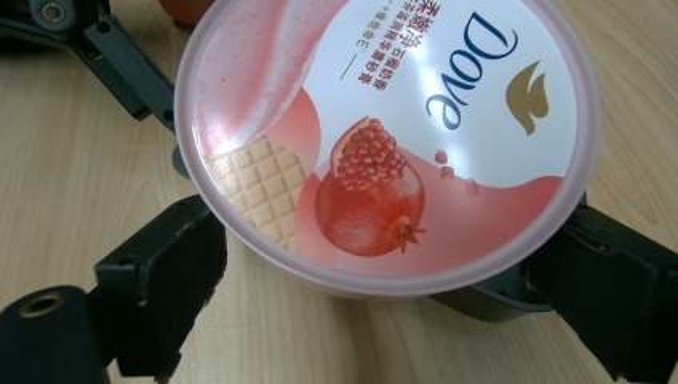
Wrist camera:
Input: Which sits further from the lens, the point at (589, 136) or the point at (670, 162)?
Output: Probably the point at (670, 162).
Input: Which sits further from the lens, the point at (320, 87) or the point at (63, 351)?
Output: Probably the point at (320, 87).
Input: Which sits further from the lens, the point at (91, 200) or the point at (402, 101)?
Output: Probably the point at (91, 200).
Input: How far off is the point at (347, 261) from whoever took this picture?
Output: 64 mm.
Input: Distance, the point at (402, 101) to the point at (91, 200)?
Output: The distance is about 207 mm.
